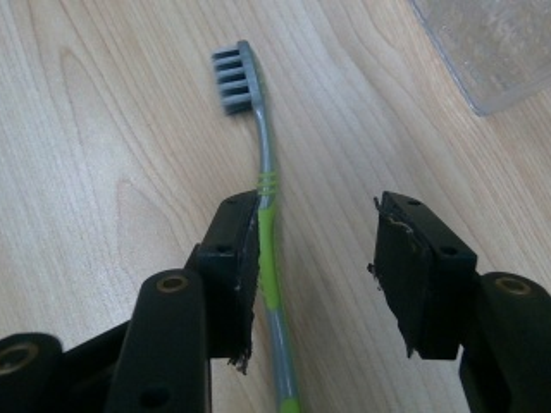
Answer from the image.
Of the point at (x=267, y=258) and the point at (x=219, y=262), which sits deeper in the scene?
Answer: The point at (x=267, y=258)
Need to know the nearer one: the point at (x=226, y=98) or the point at (x=241, y=277).
Answer: The point at (x=241, y=277)
For this image, determine the depth of the point at (x=355, y=184). Roughly is fine.
Answer: 16 centimetres
the depth at the point at (x=162, y=286)? Roughly is fine.
Answer: 7 centimetres
Say whether the point at (x=331, y=167) is located less than 24 centimetres from the camera that shot this. (yes/no)
Answer: Yes
